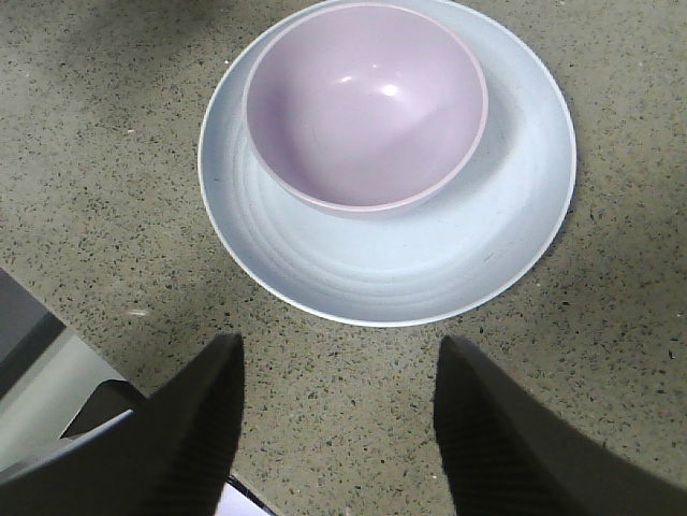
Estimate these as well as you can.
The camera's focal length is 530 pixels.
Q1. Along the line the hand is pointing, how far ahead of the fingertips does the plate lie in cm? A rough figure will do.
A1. about 19 centimetres

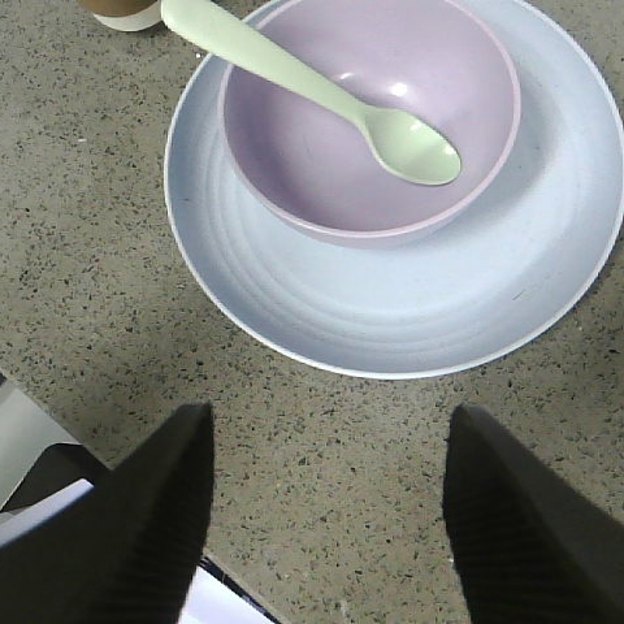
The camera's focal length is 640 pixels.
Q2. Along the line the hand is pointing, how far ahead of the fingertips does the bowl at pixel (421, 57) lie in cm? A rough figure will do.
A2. about 25 centimetres

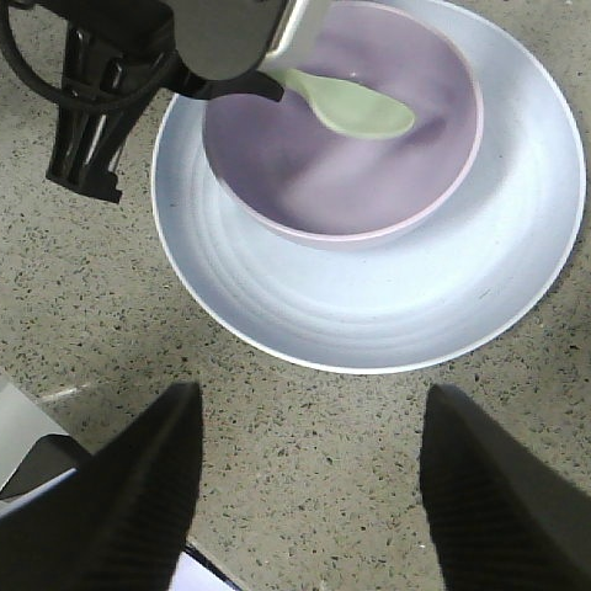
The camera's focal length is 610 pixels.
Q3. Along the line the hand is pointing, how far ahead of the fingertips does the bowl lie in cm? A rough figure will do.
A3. about 23 centimetres

